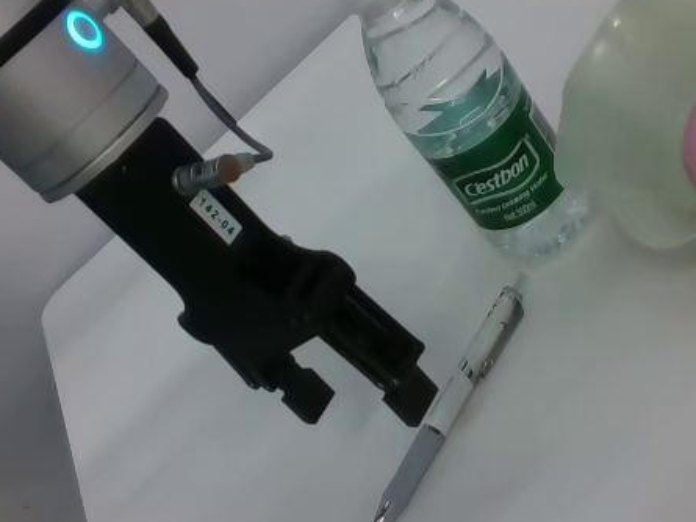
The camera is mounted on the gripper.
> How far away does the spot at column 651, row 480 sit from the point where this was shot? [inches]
14.1
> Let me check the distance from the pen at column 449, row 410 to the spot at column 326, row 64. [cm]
45.1
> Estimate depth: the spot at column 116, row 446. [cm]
61.7
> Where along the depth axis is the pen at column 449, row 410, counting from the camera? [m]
0.439
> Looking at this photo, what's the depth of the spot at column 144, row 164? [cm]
36.7
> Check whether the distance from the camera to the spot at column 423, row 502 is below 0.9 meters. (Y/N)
Y
